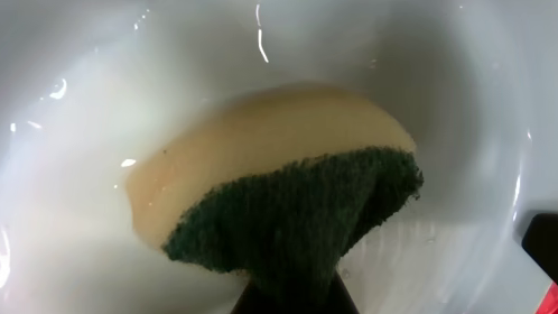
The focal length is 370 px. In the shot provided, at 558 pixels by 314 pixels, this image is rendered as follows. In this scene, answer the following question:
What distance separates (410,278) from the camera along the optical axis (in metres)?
0.13

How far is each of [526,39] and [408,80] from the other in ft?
0.12

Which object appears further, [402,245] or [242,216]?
[402,245]

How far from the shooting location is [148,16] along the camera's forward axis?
7.3cm

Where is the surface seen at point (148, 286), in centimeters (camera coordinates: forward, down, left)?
(9.6, 3.3, 3.3)

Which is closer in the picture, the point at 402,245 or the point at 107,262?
the point at 107,262

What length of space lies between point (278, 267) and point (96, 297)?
4.8cm

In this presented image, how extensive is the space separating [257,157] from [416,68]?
0.166ft

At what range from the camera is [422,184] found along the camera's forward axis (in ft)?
0.38

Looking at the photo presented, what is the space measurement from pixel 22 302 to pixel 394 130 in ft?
0.33

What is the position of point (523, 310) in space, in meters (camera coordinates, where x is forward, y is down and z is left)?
(0.130, 0.057, -0.091)

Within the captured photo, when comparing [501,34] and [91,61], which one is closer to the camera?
[91,61]

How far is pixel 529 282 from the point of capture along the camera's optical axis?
5.11 inches

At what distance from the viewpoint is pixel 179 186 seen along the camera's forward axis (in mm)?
84

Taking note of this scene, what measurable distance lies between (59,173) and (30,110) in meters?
0.01

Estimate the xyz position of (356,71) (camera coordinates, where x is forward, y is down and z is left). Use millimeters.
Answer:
(91, -22, -20)

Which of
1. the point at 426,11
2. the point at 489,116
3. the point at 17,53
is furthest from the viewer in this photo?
the point at 489,116

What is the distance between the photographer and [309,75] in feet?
0.29

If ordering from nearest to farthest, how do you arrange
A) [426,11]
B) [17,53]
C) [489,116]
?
[17,53] < [426,11] < [489,116]

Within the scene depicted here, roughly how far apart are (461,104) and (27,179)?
0.370 ft

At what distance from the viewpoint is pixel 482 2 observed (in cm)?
8.7

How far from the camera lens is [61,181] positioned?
8.0 centimetres

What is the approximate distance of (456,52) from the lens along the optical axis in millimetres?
96
